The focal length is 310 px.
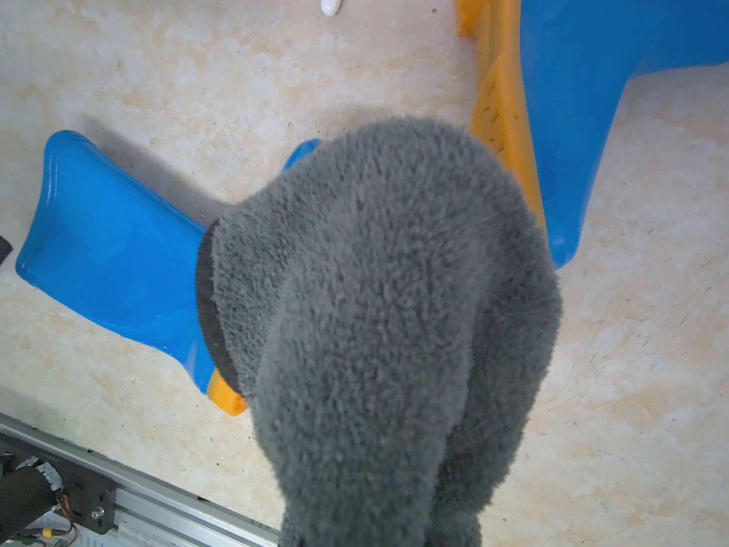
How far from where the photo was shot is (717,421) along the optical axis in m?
0.235

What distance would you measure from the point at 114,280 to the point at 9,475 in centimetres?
30.6

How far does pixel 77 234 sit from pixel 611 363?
48.7cm

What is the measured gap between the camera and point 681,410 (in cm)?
24.0

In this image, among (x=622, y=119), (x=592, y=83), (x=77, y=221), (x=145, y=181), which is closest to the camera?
(x=592, y=83)

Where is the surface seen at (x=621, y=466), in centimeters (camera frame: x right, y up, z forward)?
(21.9, -15.3, 25.4)

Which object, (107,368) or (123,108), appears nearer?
(123,108)

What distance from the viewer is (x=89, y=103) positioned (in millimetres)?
324

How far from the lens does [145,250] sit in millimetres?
281

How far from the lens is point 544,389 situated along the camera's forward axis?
0.260 meters

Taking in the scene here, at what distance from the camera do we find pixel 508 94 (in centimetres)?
17.3

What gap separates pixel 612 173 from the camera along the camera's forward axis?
0.764 feet

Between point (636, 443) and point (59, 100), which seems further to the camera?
point (59, 100)

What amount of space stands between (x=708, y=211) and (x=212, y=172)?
1.346 ft

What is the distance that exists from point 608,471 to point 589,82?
28.3cm

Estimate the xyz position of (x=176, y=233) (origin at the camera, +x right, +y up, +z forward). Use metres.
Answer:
(-0.163, 0.032, 0.268)

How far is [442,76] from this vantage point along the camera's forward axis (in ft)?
0.822
